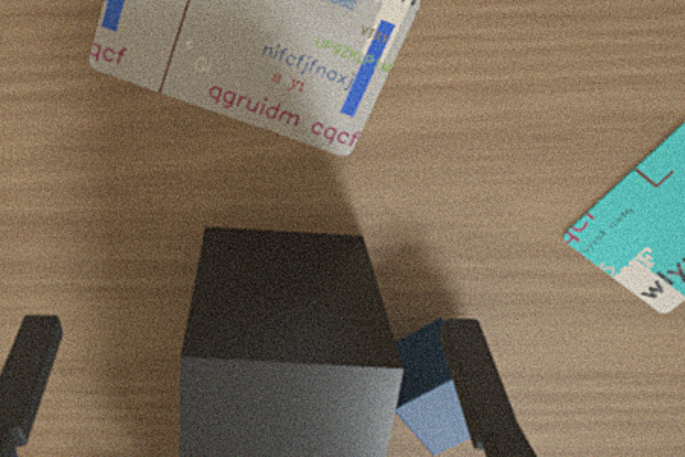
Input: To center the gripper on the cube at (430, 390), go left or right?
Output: right
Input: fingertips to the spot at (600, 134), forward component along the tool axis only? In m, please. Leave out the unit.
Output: 0.060
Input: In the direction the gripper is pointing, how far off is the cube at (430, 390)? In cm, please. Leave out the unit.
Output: 1.8
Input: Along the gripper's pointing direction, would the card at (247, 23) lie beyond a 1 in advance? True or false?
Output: true
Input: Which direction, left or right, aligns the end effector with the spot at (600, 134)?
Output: right
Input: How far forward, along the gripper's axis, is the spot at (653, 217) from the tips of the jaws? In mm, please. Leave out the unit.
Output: 53
